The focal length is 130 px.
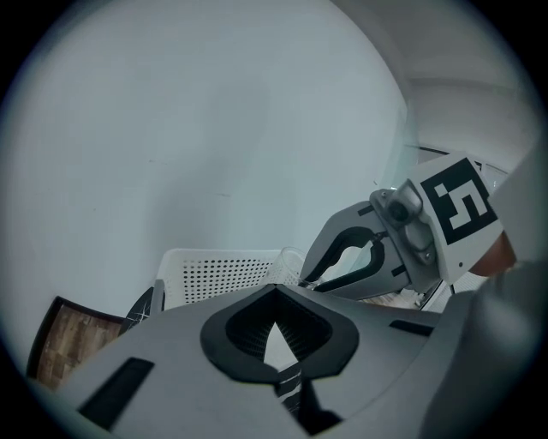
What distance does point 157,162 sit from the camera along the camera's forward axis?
1.085ft

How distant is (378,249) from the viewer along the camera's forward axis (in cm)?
10.9

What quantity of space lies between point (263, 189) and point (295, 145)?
0.24 meters

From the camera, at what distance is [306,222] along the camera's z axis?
0.72 m

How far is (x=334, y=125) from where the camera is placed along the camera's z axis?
53.7 centimetres

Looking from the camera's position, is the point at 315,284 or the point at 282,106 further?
the point at 282,106

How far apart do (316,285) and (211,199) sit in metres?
0.47

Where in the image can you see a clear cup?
(288,263)

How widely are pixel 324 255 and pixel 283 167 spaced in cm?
48.6

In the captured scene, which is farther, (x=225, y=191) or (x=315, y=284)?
(x=225, y=191)

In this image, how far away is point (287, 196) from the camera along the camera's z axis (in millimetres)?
600

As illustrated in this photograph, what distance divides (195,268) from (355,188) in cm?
97.8

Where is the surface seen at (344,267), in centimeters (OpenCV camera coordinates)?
(66.5, 44.8, 108.0)

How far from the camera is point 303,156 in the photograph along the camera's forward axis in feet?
1.80

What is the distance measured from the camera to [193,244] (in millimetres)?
500

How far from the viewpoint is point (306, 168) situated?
1.909 feet

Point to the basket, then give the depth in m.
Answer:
(219, 274), 0.313 m

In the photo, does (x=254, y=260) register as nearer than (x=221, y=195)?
Yes

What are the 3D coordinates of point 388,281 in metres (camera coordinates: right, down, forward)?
(0.105, 0.056, 0.088)
